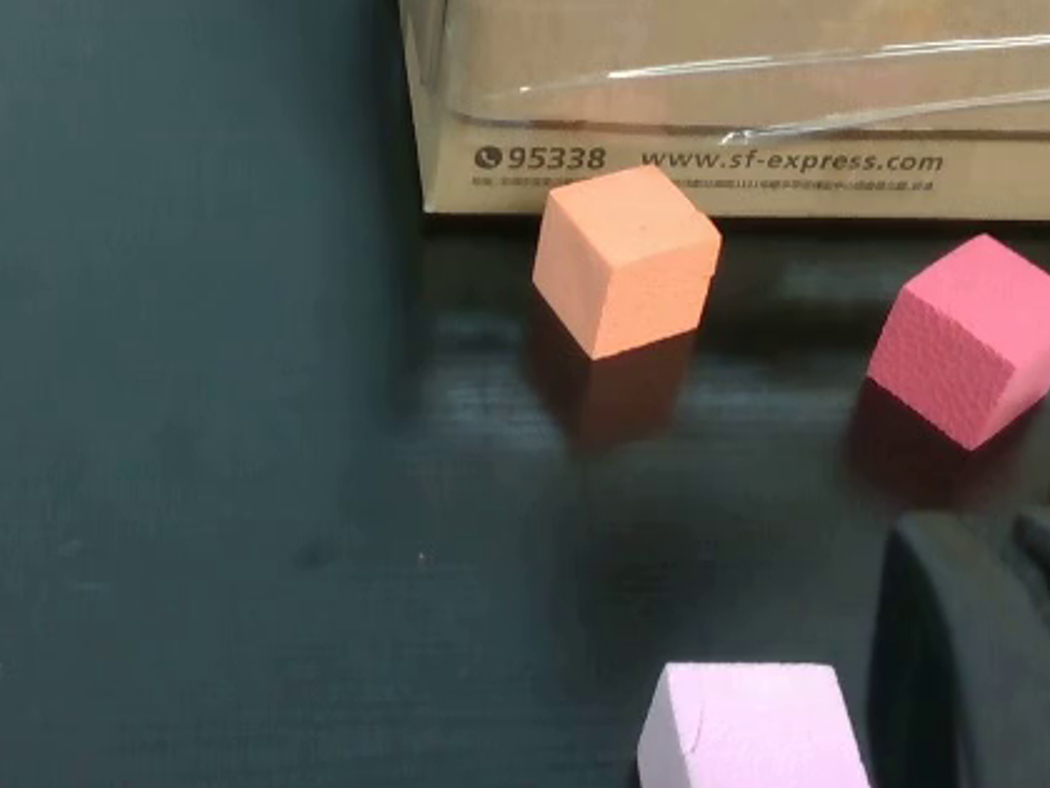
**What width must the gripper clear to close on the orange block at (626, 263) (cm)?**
5.5 centimetres

